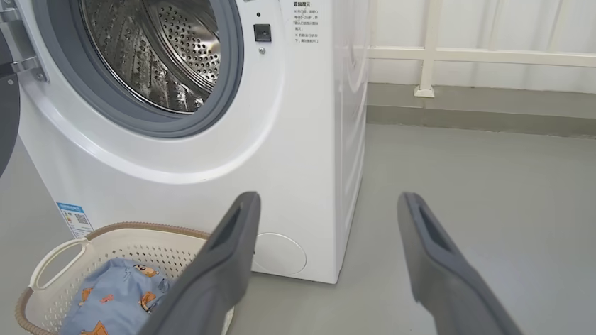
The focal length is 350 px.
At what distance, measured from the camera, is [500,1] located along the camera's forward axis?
1.02m

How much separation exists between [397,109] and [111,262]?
0.94 meters

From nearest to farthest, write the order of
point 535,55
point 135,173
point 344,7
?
point 344,7
point 135,173
point 535,55

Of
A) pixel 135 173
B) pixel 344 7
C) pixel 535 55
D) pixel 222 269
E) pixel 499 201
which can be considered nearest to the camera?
pixel 222 269

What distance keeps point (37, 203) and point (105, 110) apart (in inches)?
22.12

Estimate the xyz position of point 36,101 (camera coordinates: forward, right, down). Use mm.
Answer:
(592, -431, -109)

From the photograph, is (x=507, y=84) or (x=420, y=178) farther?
(x=507, y=84)

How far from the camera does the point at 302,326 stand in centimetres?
60.4

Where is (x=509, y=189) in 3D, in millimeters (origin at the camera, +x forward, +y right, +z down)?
(877, 535, 55)

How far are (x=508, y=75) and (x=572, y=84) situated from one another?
215 millimetres

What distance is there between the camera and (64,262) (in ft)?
1.98

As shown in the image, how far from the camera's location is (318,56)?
1.369 ft

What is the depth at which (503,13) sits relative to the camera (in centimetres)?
105.4

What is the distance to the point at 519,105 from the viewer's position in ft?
3.71

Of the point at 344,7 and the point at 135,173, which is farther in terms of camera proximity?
the point at 135,173

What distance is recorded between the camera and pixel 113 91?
0.59 metres

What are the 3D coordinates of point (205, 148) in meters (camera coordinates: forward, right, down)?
(0.573, -0.147, -0.031)

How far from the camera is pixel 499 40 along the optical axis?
1.10 metres

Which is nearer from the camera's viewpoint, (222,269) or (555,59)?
(222,269)

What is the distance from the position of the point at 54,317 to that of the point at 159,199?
0.756 feet

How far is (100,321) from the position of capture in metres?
0.54

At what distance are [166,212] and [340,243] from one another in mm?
313

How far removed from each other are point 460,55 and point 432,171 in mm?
439
